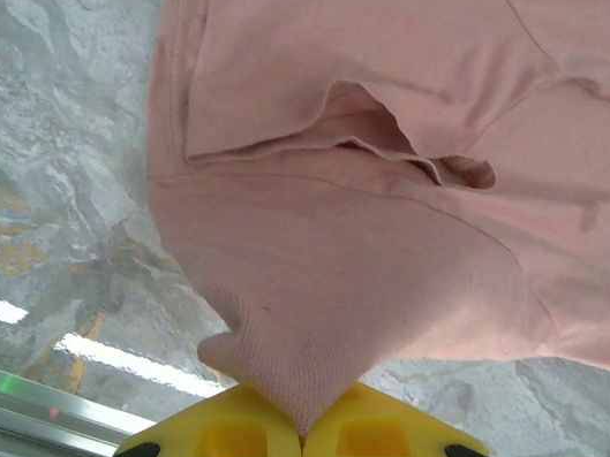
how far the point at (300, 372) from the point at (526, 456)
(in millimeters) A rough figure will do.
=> 310mm
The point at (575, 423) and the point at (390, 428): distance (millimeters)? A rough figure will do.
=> 331mm
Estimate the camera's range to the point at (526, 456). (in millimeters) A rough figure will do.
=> 315mm
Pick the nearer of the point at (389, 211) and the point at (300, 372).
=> the point at (300, 372)
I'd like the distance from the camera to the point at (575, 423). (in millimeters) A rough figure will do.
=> 326mm
